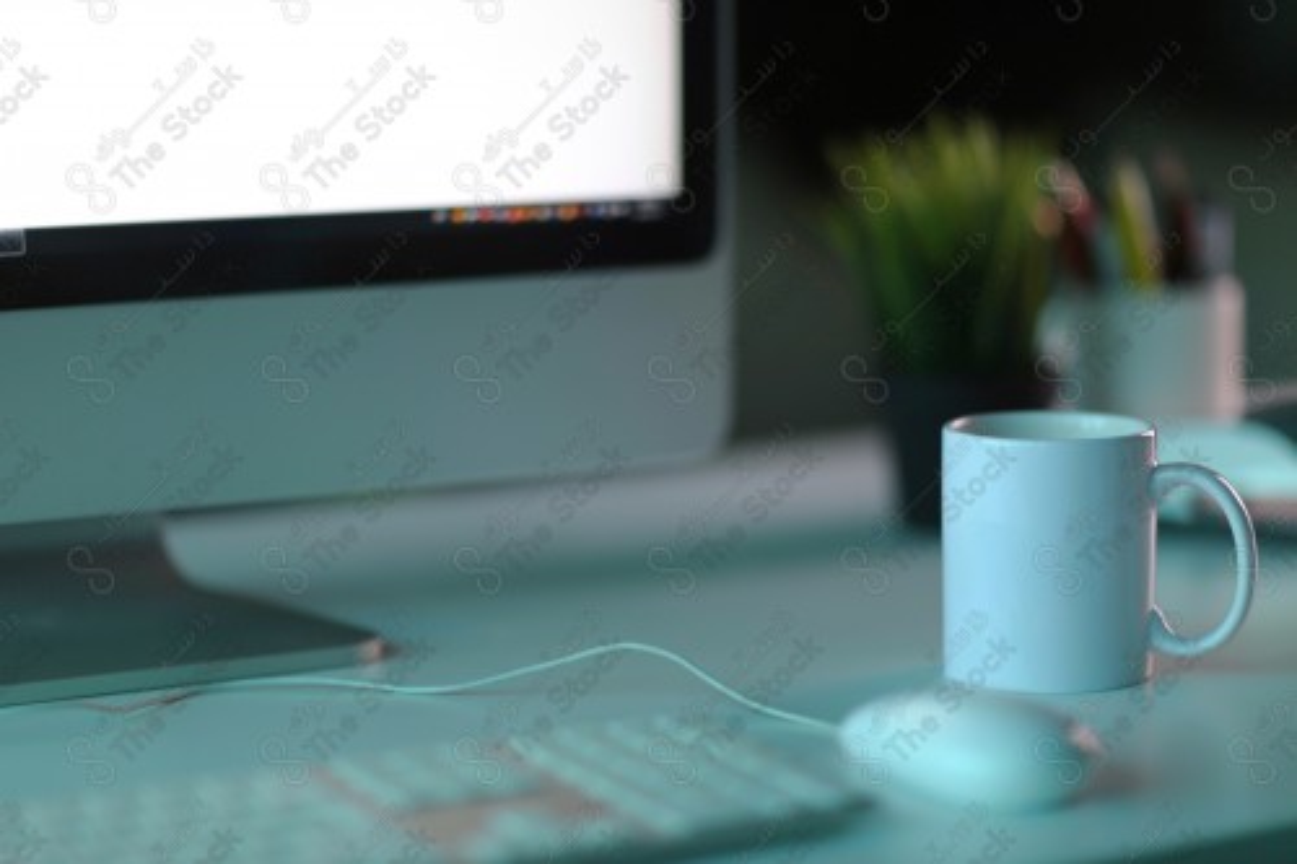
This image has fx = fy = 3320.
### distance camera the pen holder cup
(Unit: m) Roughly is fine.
1.7

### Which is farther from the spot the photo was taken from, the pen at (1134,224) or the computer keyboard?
pen

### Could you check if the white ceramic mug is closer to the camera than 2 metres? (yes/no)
yes

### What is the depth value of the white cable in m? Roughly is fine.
1.3

